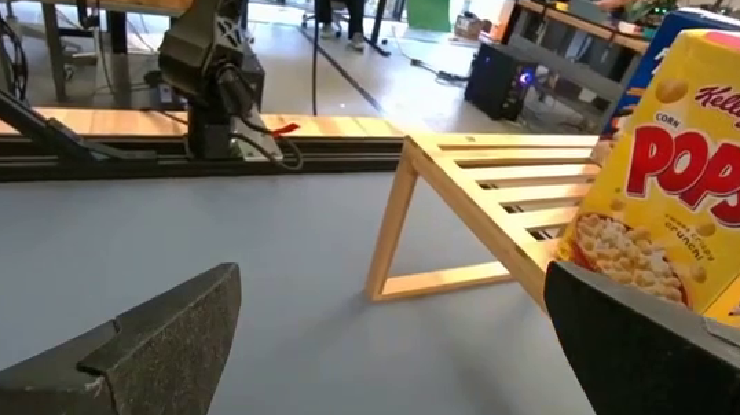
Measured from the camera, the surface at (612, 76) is 289.9 cm away.
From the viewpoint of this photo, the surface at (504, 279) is 49.1 cm away.
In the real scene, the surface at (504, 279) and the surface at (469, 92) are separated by 317.5 cm, point to point.
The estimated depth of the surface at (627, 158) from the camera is 20.1 cm.
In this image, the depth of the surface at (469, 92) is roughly 345.2 cm.
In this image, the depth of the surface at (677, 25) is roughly 31.0 cm.
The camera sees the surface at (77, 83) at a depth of 207.3 cm.
